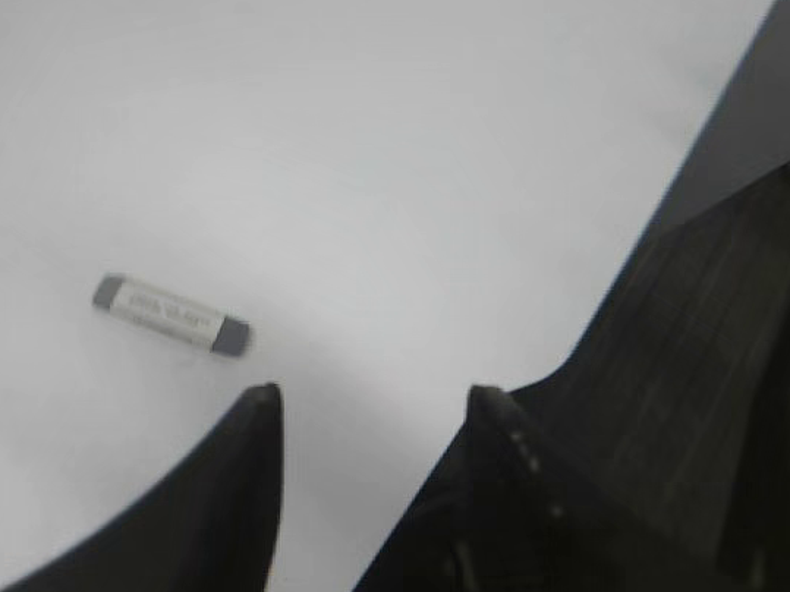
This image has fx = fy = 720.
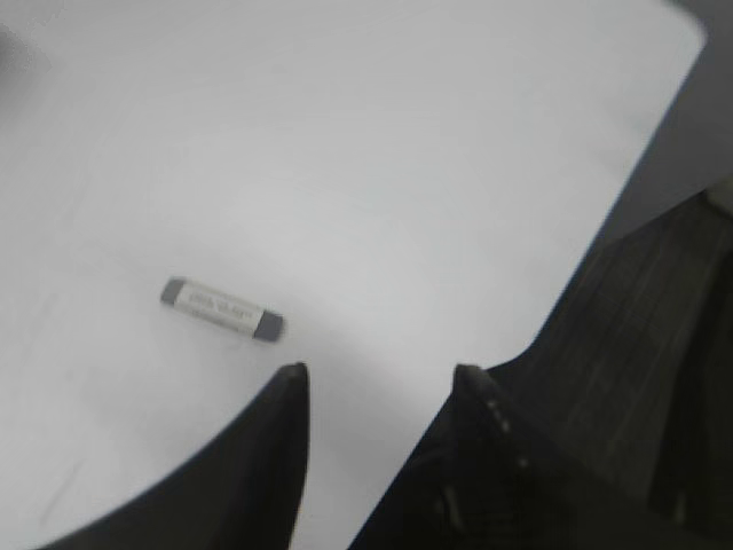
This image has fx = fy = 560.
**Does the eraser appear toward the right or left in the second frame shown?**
left

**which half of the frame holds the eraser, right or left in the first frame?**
left

